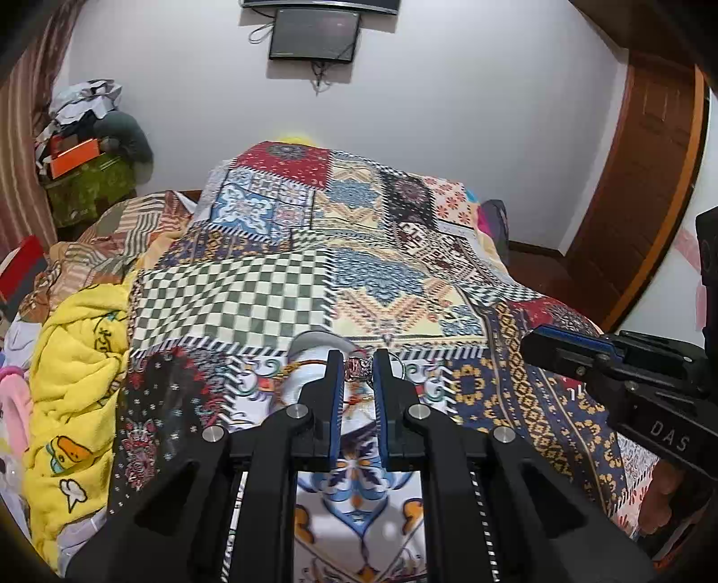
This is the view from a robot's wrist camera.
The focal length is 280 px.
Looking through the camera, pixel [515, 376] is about 27 centimeters away.
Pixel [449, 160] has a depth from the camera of 138 centimeters.
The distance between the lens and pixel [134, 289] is 30 centimeters.
